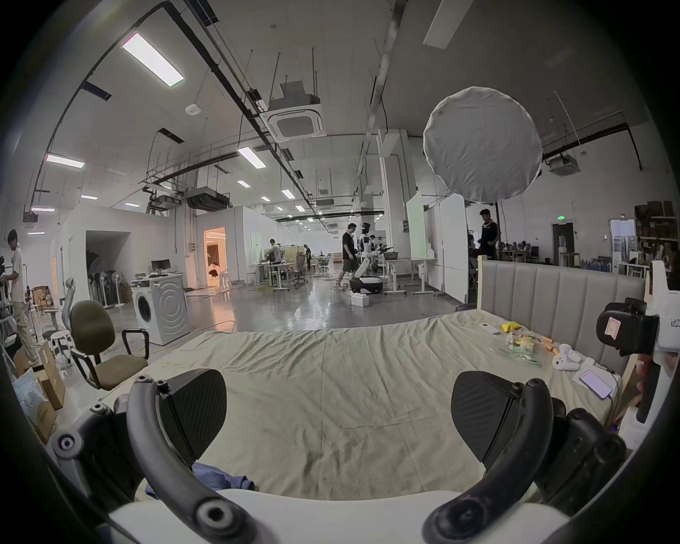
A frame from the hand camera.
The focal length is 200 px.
The distance from the camera to the spot at column 454, row 334 is 85 cm.
The photo places the spot at column 323, row 437 at a depth of 38 cm.
The spot at column 468, row 336 lies at a distance from the spot at column 436, row 146 of about 107 cm.
Of the spot at column 468, row 336 and the spot at column 436, row 381, the one farther from the camera is the spot at column 468, row 336.
Between the spot at column 221, row 355 and the spot at column 436, row 146, the nearer to the camera turns out to be the spot at column 221, row 355.
A straight line from the spot at column 221, row 355 to the spot at column 436, row 381 would be 90 cm long.
Along the camera's viewing axis, the spot at column 453, row 363 is 62 cm out.
